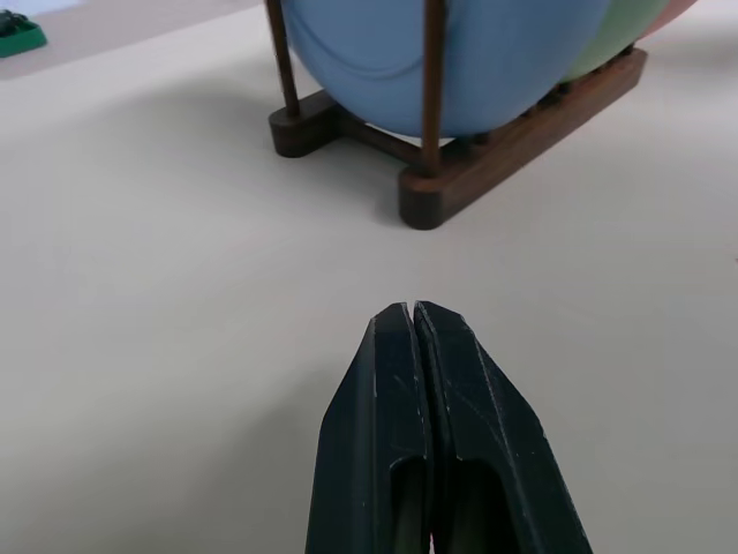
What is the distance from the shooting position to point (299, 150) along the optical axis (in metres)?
0.236

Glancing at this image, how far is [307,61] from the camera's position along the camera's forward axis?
7.79 inches

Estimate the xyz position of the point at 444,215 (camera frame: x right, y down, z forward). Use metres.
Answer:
(0.031, -0.027, 0.190)

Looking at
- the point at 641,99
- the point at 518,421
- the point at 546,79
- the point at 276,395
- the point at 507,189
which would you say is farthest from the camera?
the point at 641,99

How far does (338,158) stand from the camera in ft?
0.771

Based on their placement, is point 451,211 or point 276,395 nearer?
point 276,395

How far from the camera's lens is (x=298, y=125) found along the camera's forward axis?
0.229 m

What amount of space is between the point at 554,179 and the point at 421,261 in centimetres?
8.6

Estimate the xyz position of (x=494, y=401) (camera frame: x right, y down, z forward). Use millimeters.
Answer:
(18, 18, 66)

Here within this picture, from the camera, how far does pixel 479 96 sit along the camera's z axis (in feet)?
0.537

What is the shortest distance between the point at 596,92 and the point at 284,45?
16.6 cm

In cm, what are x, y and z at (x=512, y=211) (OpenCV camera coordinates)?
(6.3, -2.9, 19.8)

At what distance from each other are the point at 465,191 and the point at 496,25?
2.61 inches

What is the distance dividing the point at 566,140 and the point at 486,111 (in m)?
0.091

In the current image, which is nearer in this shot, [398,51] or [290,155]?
[398,51]

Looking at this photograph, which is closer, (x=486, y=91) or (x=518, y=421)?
(x=518, y=421)

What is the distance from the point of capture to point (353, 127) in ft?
0.771

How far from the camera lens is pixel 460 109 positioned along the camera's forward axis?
170mm

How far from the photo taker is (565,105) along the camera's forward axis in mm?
226

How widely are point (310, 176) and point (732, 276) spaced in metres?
0.180

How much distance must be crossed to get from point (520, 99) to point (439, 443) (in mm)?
149

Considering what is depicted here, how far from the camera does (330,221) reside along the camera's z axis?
19.9 centimetres

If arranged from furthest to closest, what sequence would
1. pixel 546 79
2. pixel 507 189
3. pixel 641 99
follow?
pixel 641 99 → pixel 507 189 → pixel 546 79
